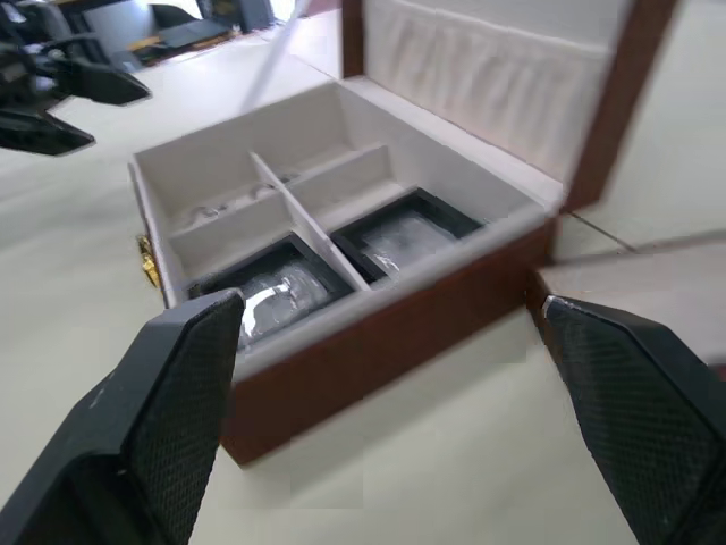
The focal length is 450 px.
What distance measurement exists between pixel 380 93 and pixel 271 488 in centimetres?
26.4

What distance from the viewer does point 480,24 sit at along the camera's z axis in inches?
8.69

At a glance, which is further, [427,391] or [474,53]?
[474,53]

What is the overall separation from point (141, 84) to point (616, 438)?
0.370 meters

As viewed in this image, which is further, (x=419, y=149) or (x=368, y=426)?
(x=419, y=149)

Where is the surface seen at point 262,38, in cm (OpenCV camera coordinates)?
(-14.5, -35.4, 65.6)

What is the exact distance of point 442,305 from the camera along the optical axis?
0.625ft

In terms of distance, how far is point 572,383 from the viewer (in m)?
0.094

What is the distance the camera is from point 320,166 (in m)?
0.354

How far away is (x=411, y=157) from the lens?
0.287m

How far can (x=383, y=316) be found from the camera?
0.176m

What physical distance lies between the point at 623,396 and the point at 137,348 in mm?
81

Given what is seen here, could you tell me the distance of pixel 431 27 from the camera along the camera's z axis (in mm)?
255

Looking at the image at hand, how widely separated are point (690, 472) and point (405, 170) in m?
0.260

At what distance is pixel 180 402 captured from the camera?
0.223ft

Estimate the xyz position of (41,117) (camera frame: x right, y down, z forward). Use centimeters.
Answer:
(-22.0, -10.9, 30.3)

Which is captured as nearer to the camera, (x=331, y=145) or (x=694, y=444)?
(x=694, y=444)

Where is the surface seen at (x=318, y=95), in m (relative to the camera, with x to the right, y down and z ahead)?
(-0.032, -0.136, 0.335)

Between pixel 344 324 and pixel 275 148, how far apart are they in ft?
0.711

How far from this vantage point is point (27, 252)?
342 mm

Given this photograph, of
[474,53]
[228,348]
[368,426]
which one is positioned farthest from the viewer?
[474,53]

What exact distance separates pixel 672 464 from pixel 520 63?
194 mm

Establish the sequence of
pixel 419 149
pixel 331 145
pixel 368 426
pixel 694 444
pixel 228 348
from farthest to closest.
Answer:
pixel 331 145
pixel 419 149
pixel 368 426
pixel 228 348
pixel 694 444
